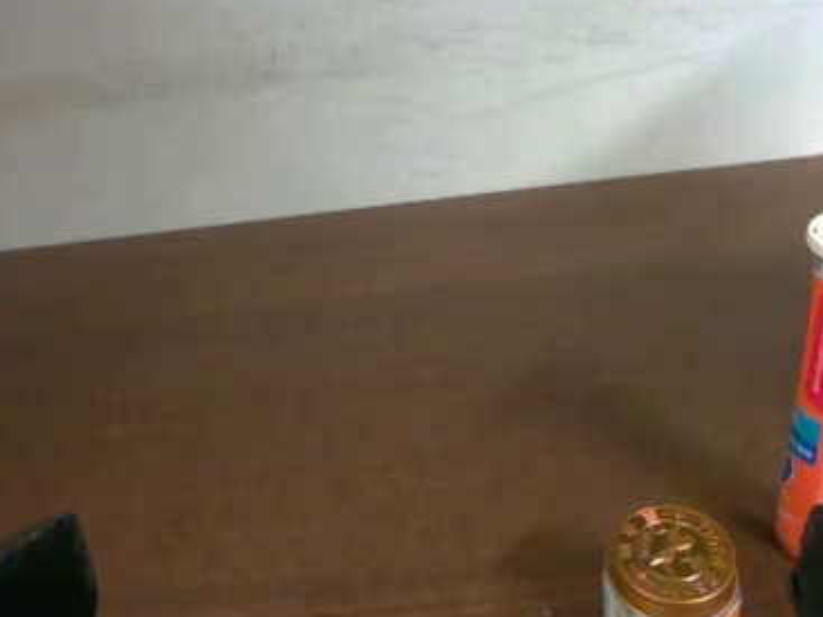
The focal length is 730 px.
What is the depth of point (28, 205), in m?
0.654
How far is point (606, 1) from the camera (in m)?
0.560
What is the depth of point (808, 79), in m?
0.586
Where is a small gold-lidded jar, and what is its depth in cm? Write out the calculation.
Position in the image: (669, 573)
Edges: (604, 597), (741, 597)
Size in the image = 741 − 604 = 137 px
True size ≈ 4.2 cm
Depth = focal length × true size ÷ size in the image = 730 × 4.2 ÷ 137 = 22.4 cm
